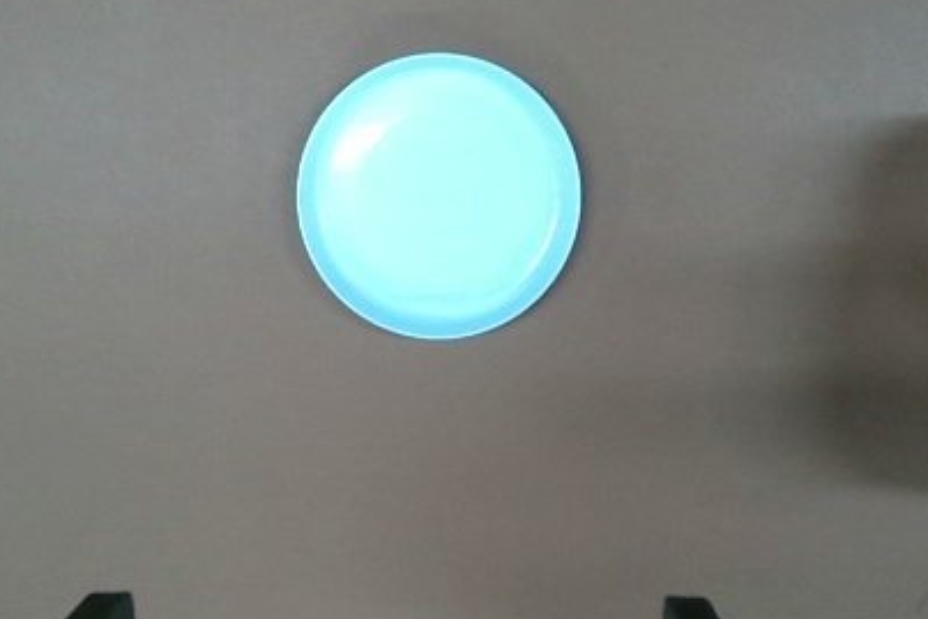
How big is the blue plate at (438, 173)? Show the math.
Real span ≈ 18.6 cm
Edge pixels: (438, 54), (438, 339)
Span in the image = 339 - 54 = 285 px
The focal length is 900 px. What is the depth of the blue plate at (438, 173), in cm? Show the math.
Distance from the camera = focal length × real span / span in the image = 900 × 18.6 / 285 = 58.7 cm
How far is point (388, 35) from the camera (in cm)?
58.4
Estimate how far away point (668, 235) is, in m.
0.599
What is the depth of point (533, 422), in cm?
61.8
